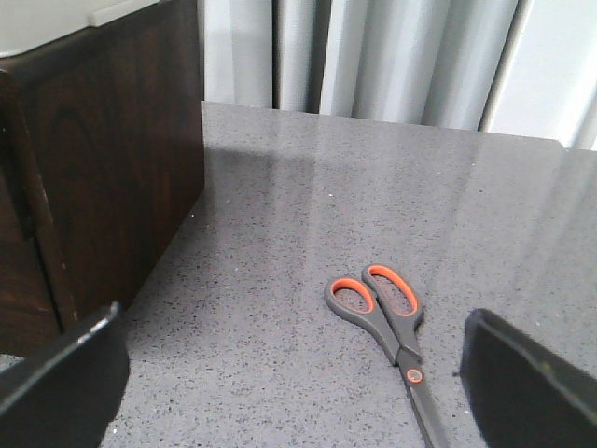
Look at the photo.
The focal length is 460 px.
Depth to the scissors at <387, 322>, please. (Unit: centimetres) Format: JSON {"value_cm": 35.9}
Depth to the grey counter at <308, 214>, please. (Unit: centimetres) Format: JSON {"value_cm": 49.3}
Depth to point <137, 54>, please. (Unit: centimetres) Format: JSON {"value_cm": 31.2}
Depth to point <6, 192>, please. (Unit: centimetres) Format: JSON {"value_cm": 23.2}
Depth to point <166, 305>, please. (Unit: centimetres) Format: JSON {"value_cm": 36.8}
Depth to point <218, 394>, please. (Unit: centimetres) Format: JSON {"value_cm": 30.8}
